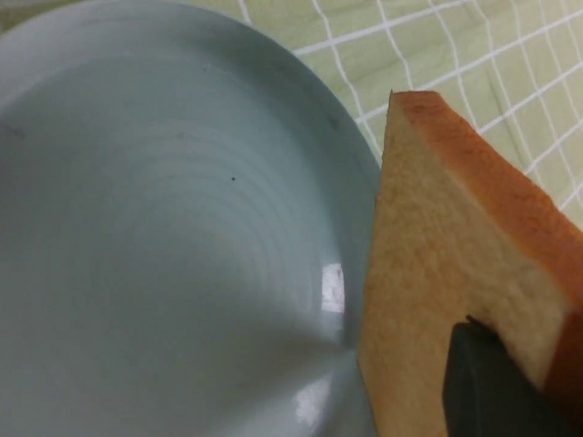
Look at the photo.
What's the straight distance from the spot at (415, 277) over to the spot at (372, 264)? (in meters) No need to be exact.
0.04 m.
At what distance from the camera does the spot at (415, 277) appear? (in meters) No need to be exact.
0.14 m.
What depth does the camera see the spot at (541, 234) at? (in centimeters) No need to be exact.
9 cm.
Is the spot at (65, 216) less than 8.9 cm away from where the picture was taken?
No.
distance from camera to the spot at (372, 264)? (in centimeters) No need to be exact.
18 cm.
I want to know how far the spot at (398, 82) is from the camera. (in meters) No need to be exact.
0.31 m.
